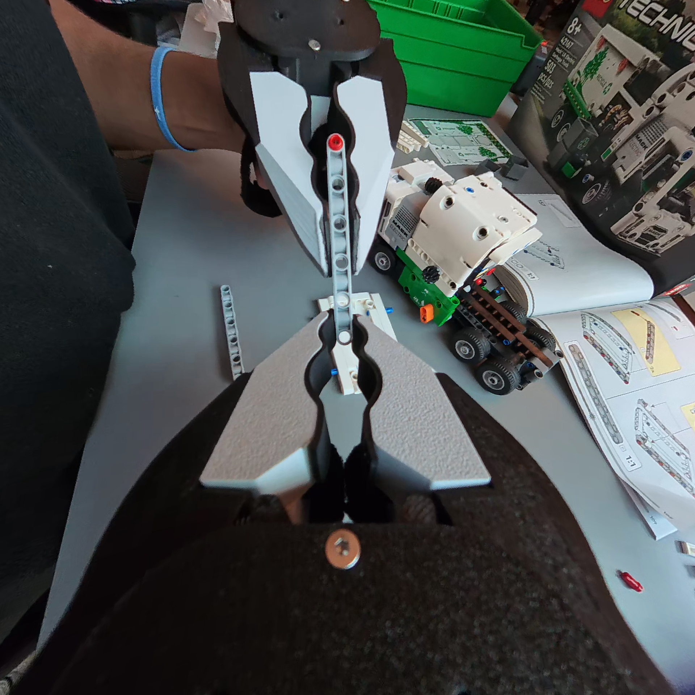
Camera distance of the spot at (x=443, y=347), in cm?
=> The spot at (x=443, y=347) sits about 25.8 cm away.
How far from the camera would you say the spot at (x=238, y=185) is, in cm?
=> Roughly 30.8 cm.
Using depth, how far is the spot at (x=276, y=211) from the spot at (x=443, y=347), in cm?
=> About 17.2 cm apart.
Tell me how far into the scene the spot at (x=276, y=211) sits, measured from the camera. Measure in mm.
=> It's about 180 mm away.
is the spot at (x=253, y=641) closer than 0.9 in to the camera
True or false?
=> False.
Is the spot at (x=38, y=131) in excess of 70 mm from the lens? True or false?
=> True.
